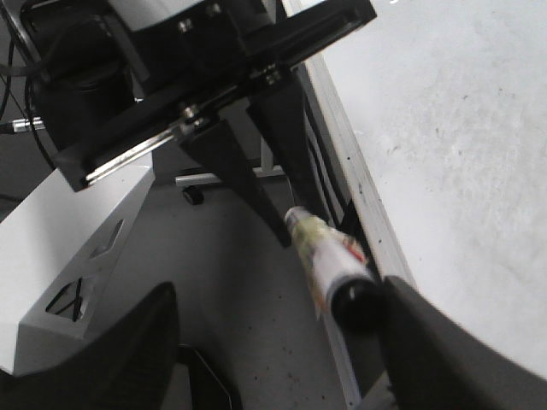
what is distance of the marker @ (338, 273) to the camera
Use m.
0.112
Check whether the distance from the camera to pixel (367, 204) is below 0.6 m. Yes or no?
Yes.
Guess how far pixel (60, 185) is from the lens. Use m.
0.439
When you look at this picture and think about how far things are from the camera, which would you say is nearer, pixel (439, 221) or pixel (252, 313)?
pixel (439, 221)
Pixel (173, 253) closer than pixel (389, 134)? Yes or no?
No.
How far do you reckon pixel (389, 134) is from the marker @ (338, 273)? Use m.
0.227
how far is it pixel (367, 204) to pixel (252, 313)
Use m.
0.858
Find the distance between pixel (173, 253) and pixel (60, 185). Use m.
0.803
